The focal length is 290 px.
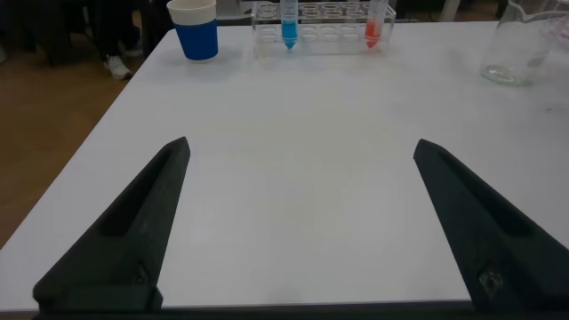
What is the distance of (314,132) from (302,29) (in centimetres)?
29.9

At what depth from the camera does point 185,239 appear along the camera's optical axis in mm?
251

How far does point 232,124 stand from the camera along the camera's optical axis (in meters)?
0.370

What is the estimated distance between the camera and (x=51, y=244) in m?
0.250

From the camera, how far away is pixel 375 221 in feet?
0.858

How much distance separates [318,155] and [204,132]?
145 mm

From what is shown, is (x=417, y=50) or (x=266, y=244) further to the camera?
(x=417, y=50)

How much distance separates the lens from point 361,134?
0.353 meters

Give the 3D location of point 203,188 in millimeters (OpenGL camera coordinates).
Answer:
(-78, -30, -294)

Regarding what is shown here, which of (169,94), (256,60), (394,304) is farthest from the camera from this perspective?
(256,60)

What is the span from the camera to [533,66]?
40.9 centimetres

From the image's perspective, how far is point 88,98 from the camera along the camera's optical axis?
5.869 feet

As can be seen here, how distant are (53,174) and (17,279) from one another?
137.4 cm

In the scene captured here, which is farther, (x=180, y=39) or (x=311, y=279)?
(x=180, y=39)

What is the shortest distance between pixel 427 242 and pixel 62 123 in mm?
1936

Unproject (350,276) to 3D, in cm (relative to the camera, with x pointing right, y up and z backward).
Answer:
(5.6, -9.3, -22.5)

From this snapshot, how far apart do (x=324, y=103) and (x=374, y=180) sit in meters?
0.150

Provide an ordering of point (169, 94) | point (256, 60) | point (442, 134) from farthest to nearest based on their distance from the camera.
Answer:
point (256, 60)
point (169, 94)
point (442, 134)

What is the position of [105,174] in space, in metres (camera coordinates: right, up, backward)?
(-0.189, -0.017, -0.309)

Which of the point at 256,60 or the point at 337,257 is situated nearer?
the point at 337,257

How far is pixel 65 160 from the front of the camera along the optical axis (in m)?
1.384

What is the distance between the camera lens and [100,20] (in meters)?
1.868

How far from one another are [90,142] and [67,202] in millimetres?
92
